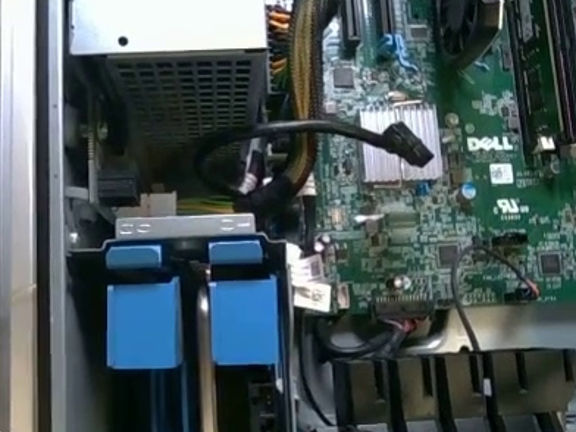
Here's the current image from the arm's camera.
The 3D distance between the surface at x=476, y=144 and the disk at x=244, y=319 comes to 22.3 cm.
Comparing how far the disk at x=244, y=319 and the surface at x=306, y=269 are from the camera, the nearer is the disk at x=244, y=319.
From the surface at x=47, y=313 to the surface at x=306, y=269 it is 12.5 cm.
